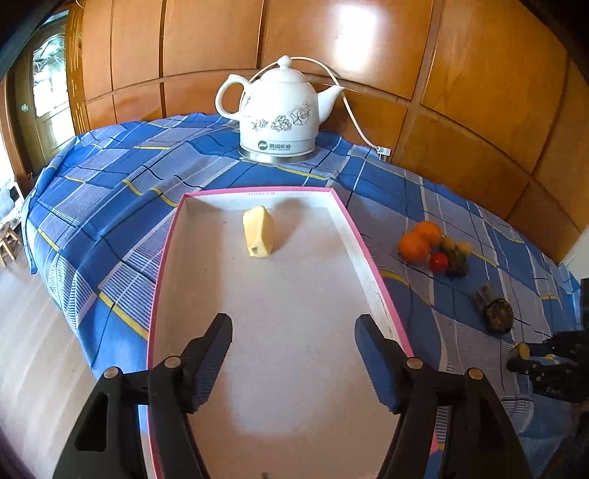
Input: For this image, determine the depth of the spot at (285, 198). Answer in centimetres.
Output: 27.6
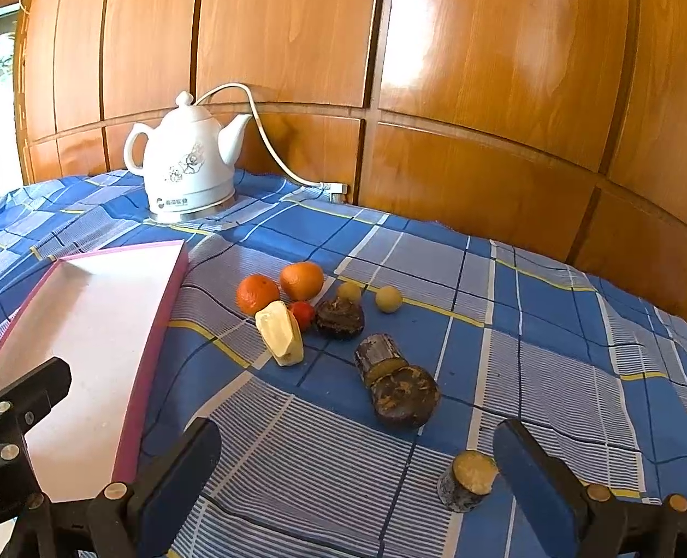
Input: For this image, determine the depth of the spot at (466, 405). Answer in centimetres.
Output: 23.6
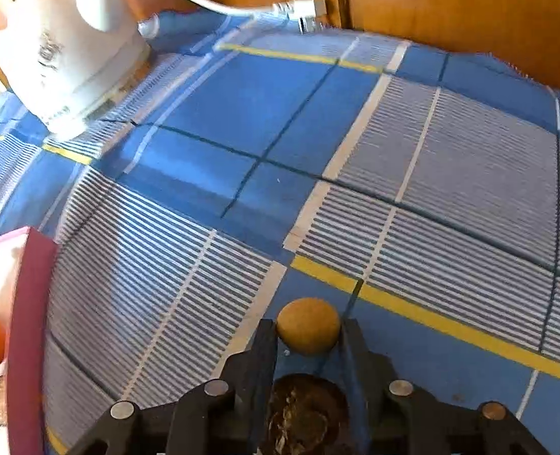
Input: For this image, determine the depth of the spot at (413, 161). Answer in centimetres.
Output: 15.9
